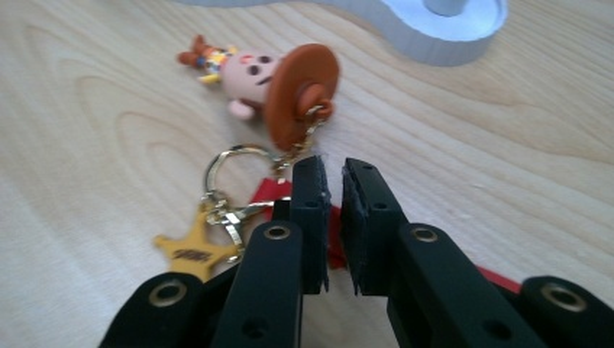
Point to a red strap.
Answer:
[333,239]

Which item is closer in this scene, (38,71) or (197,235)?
(197,235)

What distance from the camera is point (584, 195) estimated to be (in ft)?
0.414

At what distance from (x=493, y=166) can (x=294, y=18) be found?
0.117 m

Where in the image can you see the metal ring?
(232, 170)

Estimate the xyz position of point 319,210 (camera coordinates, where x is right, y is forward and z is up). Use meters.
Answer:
(0.003, 0.075, -0.009)

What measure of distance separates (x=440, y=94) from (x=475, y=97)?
1.6cm

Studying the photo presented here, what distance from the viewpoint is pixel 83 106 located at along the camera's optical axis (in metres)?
0.136

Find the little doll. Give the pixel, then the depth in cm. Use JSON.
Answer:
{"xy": [246, 77], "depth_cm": 11.6}

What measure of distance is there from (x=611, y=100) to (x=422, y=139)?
3.75 inches

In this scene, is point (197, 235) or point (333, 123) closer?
point (197, 235)

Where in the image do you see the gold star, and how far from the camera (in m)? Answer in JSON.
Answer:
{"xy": [191, 251], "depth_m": 0.110}

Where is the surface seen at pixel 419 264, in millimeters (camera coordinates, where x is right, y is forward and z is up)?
(22, 61, -18)

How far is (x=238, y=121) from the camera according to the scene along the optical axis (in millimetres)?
135

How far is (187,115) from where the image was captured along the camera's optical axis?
135 mm

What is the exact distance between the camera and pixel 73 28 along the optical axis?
0.505 feet

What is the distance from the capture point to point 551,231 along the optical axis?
0.119 metres

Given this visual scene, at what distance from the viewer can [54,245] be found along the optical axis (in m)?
0.111

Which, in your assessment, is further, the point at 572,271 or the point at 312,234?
the point at 572,271

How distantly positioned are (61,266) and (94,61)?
0.093 metres

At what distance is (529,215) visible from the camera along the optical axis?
0.399 feet
